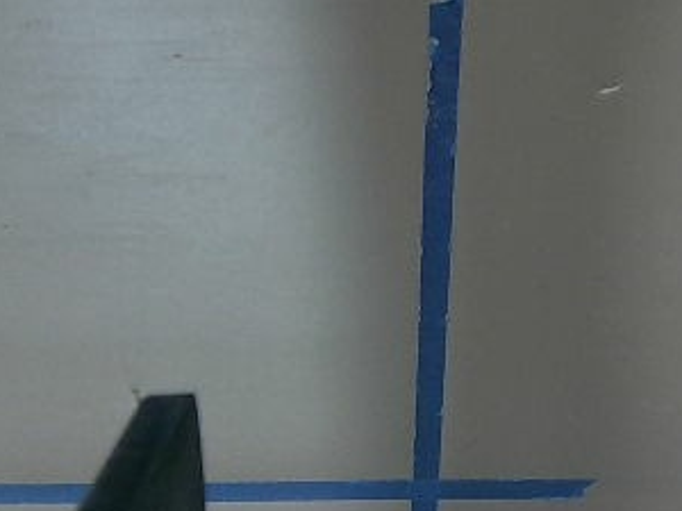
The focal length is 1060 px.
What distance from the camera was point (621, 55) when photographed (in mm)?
307

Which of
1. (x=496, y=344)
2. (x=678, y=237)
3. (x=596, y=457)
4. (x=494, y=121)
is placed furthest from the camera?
(x=596, y=457)

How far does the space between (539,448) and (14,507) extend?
0.193 meters

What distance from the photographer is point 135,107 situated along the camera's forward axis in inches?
12.65

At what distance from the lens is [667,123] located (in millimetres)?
319

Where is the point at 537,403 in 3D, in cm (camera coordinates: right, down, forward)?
(7.0, 5.3, 38.0)

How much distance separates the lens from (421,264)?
0.350 metres

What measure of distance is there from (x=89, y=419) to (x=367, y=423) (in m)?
0.097

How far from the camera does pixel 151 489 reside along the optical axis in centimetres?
12.5

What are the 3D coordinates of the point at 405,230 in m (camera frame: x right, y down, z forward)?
(0.021, -0.008, 0.342)

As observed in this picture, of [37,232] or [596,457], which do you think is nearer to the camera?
[37,232]

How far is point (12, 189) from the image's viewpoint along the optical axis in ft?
1.108

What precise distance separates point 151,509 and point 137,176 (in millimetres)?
219

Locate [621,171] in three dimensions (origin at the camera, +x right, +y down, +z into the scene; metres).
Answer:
(0.088, -0.026, 0.329)

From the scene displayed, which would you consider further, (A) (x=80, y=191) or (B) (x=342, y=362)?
(B) (x=342, y=362)

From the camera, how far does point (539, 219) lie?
0.339 metres

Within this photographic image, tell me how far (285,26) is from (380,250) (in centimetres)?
8.2

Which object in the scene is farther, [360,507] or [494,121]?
[360,507]

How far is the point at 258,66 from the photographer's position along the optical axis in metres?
0.313

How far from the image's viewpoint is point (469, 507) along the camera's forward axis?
40.9 cm

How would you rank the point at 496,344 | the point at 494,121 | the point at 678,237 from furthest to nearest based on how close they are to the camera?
the point at 496,344, the point at 678,237, the point at 494,121

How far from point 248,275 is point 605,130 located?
0.407 ft

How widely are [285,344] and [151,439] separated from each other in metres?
0.235
